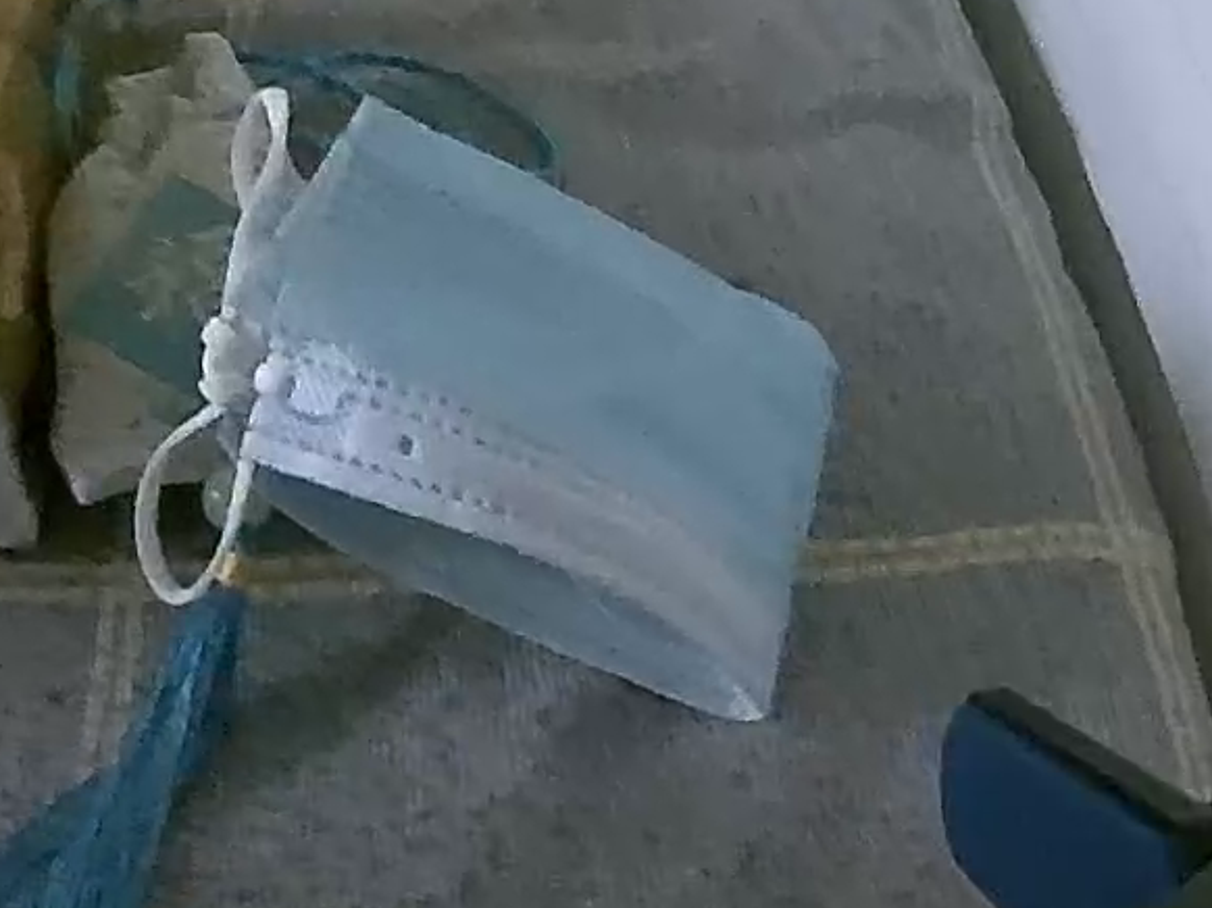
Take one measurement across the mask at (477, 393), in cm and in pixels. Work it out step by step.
Physical span ≈ 8.2 cm
Opposite edges: (205, 335), (818, 466)
Span in pixels = √((818 - 205)² + (466 - 335)²) = 627 px
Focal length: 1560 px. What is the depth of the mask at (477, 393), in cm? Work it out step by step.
Depth = focal length · physical span / span in pixels = 1560 · 8.2 / 627 = 20.4 cm
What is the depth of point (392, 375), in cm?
18.2
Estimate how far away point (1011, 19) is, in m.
0.330
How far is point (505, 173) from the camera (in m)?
0.196
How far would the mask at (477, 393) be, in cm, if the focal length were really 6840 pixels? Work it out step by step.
Depth = focal length · physical span / span in pixels = 6840 · 8.2 / 627 = 89.5 cm
